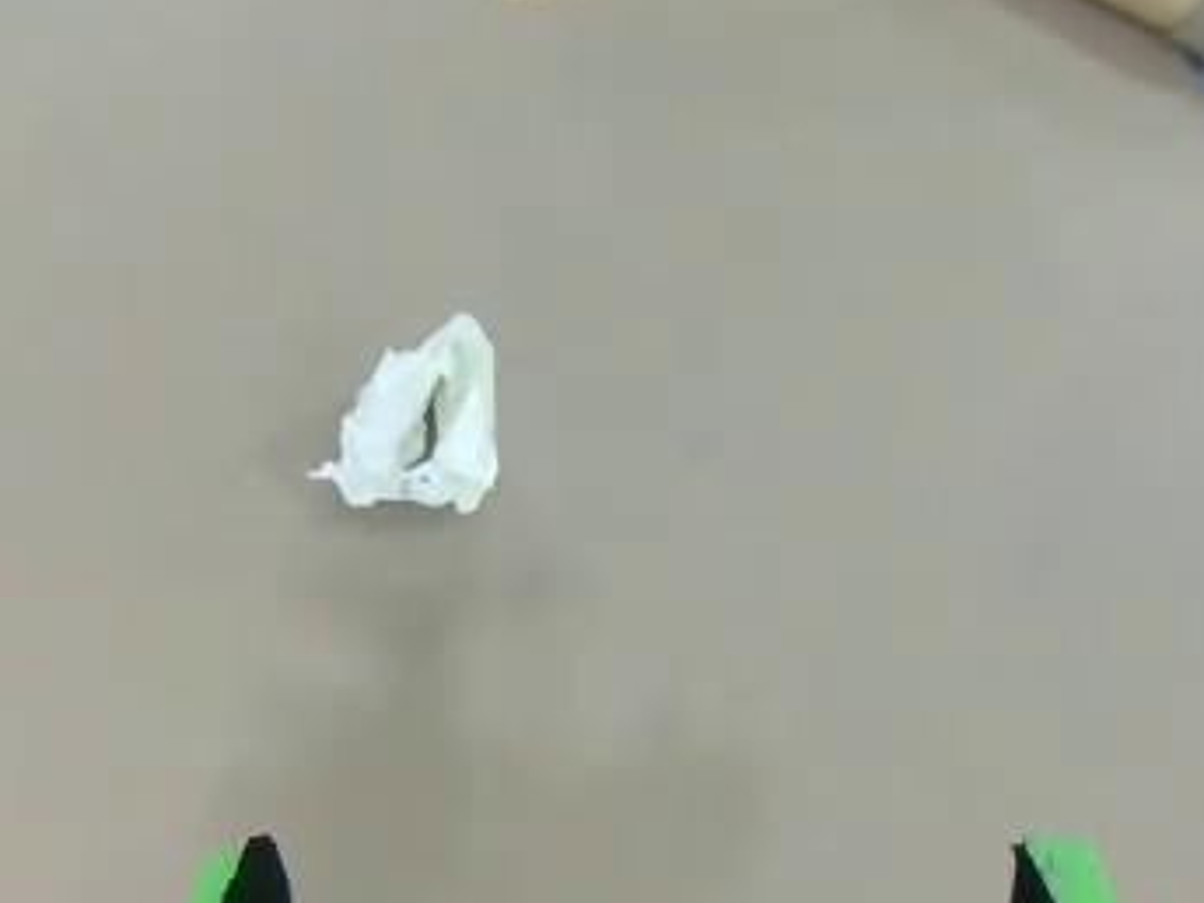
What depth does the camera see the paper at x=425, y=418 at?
Approximately 382 mm.
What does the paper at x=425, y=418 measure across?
It's about 46 mm across.
